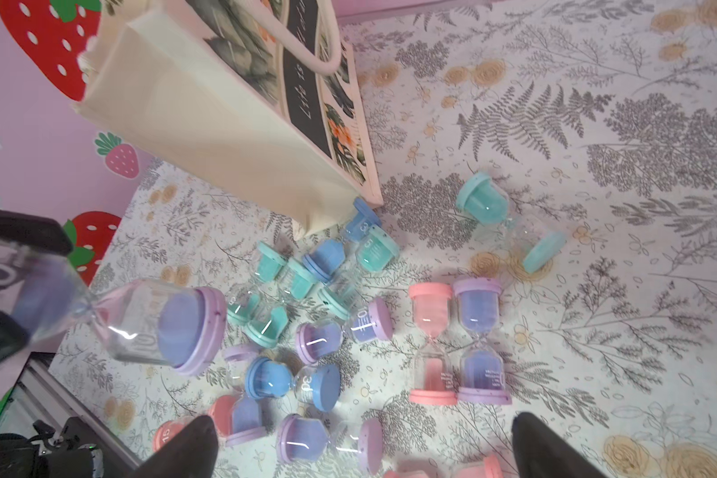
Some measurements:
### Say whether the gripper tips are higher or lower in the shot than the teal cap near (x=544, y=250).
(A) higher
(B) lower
B

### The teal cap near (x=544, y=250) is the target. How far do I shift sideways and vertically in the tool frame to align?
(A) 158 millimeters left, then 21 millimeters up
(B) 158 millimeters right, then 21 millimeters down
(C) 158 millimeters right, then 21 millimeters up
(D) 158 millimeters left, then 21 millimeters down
B

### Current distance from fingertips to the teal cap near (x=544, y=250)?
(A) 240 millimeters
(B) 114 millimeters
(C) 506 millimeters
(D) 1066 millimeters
A

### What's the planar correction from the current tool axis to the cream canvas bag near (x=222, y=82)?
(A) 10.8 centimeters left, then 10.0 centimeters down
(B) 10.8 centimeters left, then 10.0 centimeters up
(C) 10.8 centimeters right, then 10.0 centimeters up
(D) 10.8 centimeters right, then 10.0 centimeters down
B

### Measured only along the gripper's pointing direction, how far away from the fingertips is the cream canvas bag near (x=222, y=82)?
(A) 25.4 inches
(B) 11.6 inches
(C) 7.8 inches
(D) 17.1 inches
C

